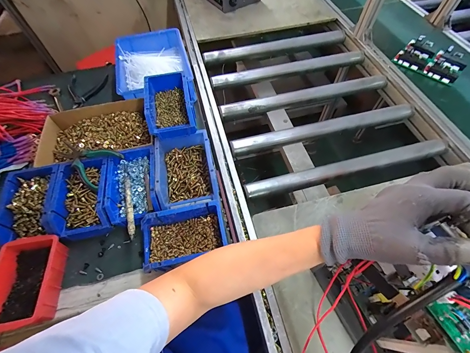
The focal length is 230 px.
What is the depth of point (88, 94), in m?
0.74
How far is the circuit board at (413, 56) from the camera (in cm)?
83.5
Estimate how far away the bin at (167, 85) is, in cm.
55.6
